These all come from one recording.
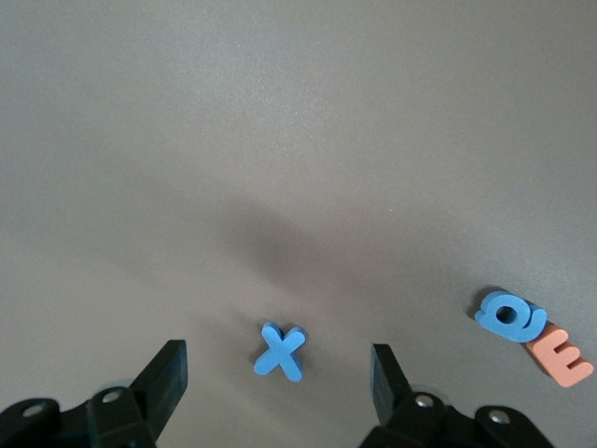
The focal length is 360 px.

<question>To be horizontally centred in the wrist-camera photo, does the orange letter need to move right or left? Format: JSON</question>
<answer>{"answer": "left"}</answer>
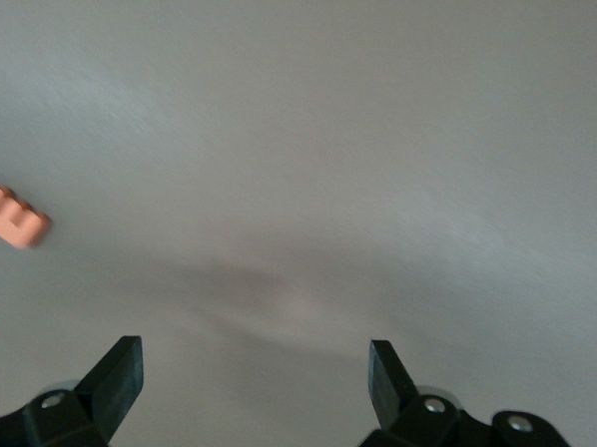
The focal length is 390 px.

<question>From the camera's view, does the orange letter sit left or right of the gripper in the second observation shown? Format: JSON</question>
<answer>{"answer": "left"}</answer>
